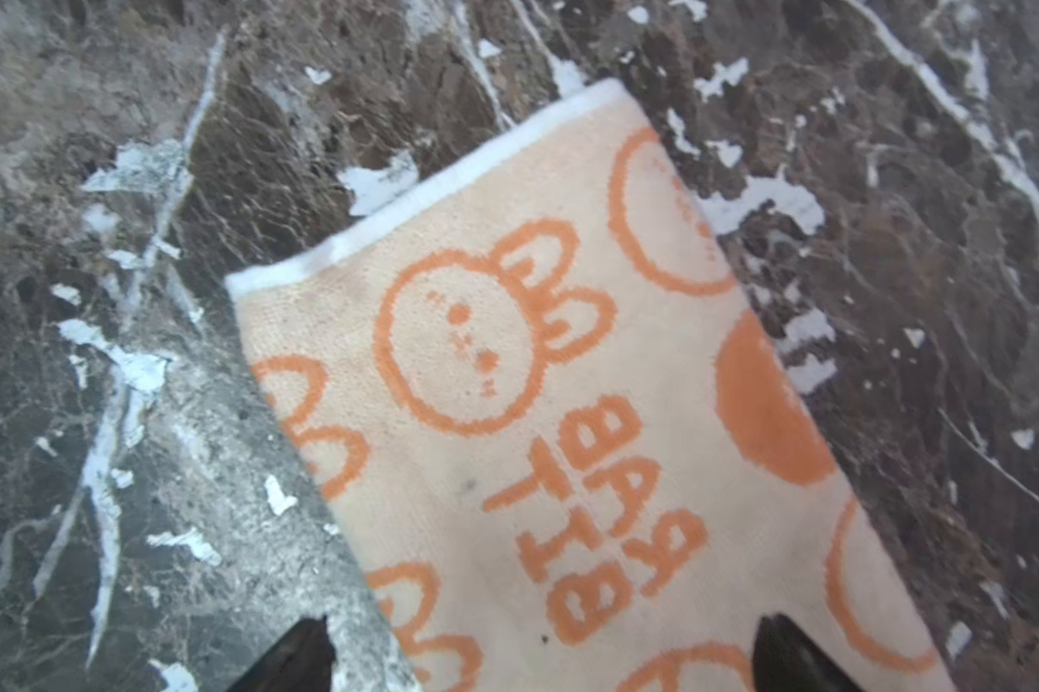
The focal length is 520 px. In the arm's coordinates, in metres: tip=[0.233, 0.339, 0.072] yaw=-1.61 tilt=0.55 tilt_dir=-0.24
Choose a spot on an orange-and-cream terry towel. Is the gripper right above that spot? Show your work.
Orange-and-cream terry towel: pixel (526, 407)
Going straight down, the gripper lands at: (514, 559)
Offset right in the picture: about 0.005 m
Offset up in the picture: about 0.038 m
Picture right, in the arm's axes = (cos(yaw), sin(yaw)) = (cos(-1.61), sin(-1.61)) = (-0.039, -0.999)
Picture up, in the arm's axes = (-sin(yaw), cos(yaw)) = (0.999, -0.039)
Move = offset right * picture right + offset up * picture up = 0.005 * (-0.039, -0.999) + 0.038 * (0.999, -0.039) = (0.038, -0.006) m
New position = tip + move = (0.233, 0.339) + (0.038, -0.006) = (0.271, 0.333) m
Length of the move = sqrt(0.038^2 + (-0.006)^2) = 0.038 m
Lined up (within 0.02 m)? 0.038 >= 0.02, so no
